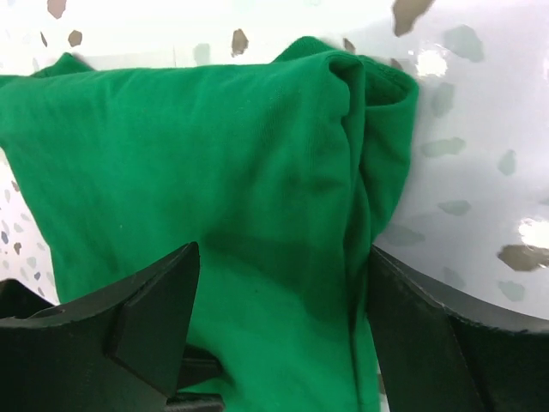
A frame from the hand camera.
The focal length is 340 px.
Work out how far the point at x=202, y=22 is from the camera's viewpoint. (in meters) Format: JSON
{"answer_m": 0.15}
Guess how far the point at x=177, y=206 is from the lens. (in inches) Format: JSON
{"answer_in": 6}
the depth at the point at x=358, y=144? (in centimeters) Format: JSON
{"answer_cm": 11}
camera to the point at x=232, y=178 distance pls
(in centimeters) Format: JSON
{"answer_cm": 13}
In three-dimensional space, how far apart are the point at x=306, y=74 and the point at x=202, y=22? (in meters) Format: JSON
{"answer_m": 0.08}
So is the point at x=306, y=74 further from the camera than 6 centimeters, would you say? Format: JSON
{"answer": true}
